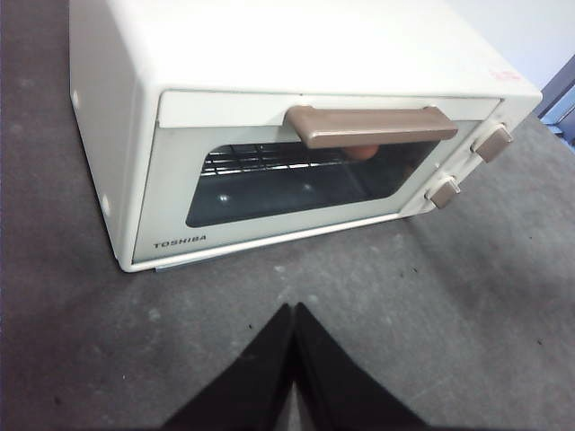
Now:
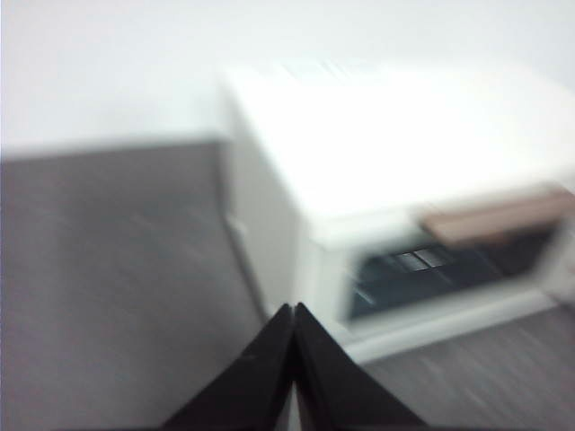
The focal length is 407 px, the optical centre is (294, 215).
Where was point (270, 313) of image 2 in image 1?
[105, 208]
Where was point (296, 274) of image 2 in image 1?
[127, 156]
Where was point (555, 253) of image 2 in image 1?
[417, 179]
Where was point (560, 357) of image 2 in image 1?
[402, 277]
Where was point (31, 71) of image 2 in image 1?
out of view
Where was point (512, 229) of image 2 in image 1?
[381, 138]
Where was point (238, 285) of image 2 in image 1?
[75, 176]
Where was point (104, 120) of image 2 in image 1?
out of view
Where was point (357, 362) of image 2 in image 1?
[206, 269]
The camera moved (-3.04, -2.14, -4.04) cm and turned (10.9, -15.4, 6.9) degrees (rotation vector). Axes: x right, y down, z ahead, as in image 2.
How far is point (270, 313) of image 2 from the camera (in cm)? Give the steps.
Match in image 1: (105, 208)
Lens distortion: small
Without the rotation = (105, 208) rotated by (-10.9, 15.4, -6.9) degrees = (229, 299)
Disparity in x = 229 - 270 = -41 px
Pixels from centre = 229 - 294 = -65 px
Depth = (focal length * move right - pixels from centre * move ahead) / disparity = (407 * (-3.04) - (-65) * (-4.04)) / (-41) = (-1237.28 - 262.6) / (-41) = -1499.88 / (-41) = 36.6 cm
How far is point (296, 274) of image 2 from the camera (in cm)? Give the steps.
Match in image 1: (127, 156)
Lens distortion: small
Without the rotation = (127, 156) rotated by (-10.9, 15.4, -6.9) degrees = (244, 248)
Disparity in x = 244 - 296 = -52 px
Pixels from centre = 244 - 294 = -50 px
Depth = (focal length * move right - pixels from centre * move ahead) / disparity = (407 * (-3.04) - (-50) * (-4.04)) / (-52) = (-1237.28 - 202) / (-52) = -1439.28 / (-52) = 27.7 cm
